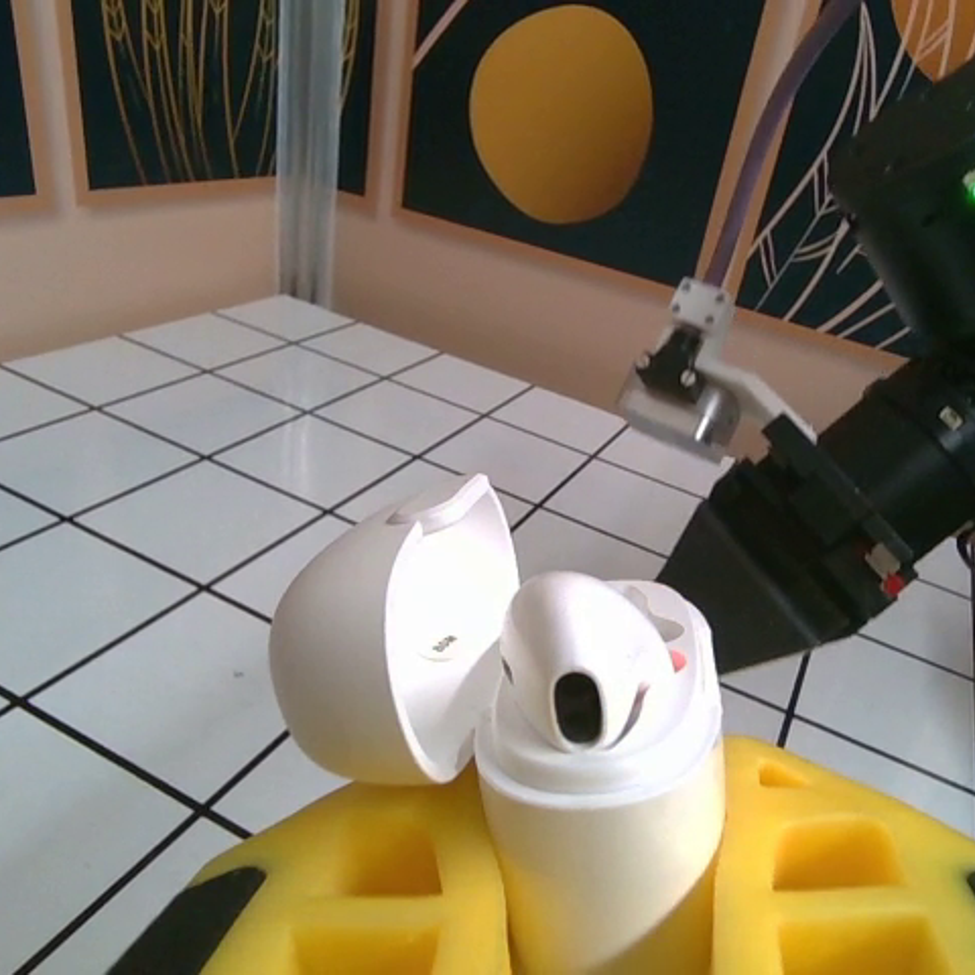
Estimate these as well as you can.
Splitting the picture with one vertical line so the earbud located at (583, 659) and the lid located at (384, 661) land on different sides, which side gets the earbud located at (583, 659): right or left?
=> Right
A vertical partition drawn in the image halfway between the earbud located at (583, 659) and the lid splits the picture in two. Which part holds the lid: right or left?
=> Left
